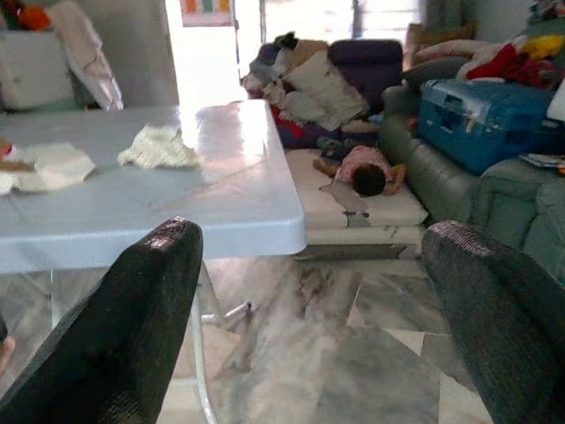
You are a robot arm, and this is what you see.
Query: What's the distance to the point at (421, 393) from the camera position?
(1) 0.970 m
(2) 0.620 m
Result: 1
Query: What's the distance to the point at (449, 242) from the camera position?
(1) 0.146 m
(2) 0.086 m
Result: 2
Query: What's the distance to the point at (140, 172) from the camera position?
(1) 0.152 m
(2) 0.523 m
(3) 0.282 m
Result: 2
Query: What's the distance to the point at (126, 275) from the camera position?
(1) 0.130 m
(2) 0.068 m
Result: 2
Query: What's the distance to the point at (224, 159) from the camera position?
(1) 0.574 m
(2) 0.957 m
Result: 1
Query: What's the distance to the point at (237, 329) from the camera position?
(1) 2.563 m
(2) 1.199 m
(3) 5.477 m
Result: 2
